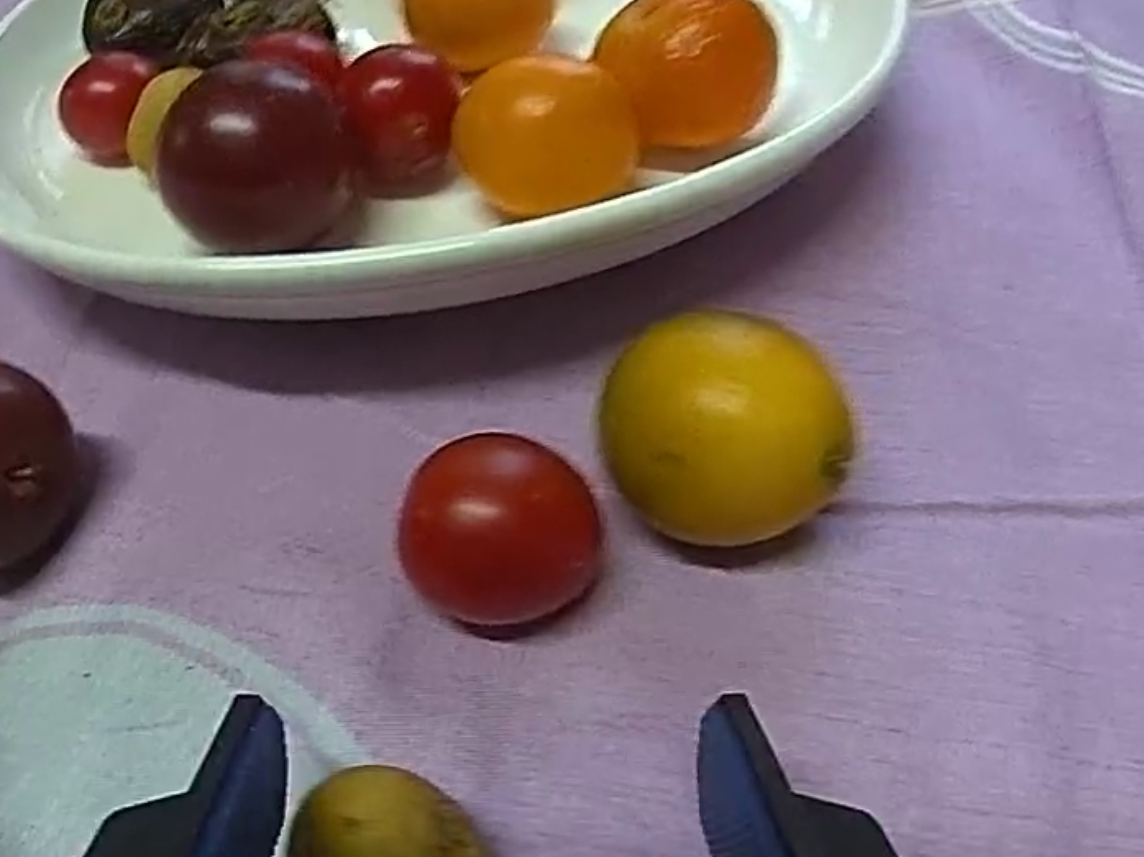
Measuring how far the red cherry tomato at (503, 534) is from the orange at (695, 45), with the tape's end hooked on the red cherry tomato at (503, 534), which way does the tape run across the photo: left or right? right
If someone at the camera is told to take the leftmost of the two, which do they pick, the orange at (695, 45) or the red cherry tomato at (503, 534)? the red cherry tomato
